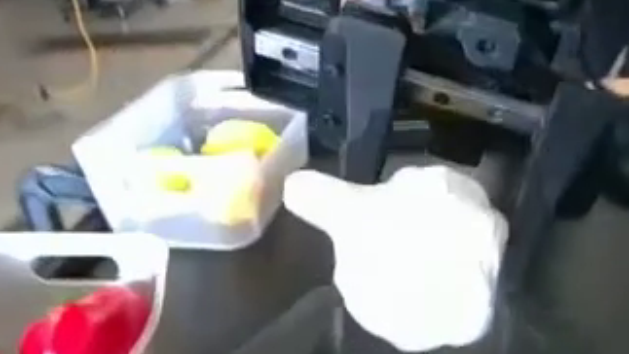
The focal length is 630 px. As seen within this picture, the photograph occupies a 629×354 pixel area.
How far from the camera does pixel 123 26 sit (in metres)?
4.869

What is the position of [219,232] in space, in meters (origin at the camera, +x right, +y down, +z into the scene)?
(-0.071, 0.042, 0.479)

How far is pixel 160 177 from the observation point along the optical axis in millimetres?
471

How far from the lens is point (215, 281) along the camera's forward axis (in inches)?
17.75

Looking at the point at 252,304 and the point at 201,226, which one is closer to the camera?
the point at 252,304

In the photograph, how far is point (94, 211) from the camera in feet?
1.762

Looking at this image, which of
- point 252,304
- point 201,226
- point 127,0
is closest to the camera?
point 252,304

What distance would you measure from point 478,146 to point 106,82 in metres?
3.857

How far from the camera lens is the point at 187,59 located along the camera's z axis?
401.9 centimetres

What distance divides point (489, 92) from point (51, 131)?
3.328m

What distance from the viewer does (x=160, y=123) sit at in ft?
1.911

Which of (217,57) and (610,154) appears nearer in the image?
(610,154)

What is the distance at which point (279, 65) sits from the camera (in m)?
0.263

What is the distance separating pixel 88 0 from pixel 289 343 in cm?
533.8

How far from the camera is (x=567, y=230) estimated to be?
0.449 meters

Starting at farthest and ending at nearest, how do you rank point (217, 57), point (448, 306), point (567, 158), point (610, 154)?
1. point (217, 57)
2. point (610, 154)
3. point (567, 158)
4. point (448, 306)

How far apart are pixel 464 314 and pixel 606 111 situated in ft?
0.340

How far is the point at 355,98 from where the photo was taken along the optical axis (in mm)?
205

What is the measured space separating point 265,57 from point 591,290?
0.264 meters

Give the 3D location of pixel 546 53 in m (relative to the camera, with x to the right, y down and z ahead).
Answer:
(0.082, -0.044, 0.220)

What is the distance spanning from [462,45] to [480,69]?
1.1 cm

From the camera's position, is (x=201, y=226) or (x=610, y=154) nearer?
(x=610, y=154)

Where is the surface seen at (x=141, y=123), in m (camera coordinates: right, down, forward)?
(-0.145, -0.045, 0.551)
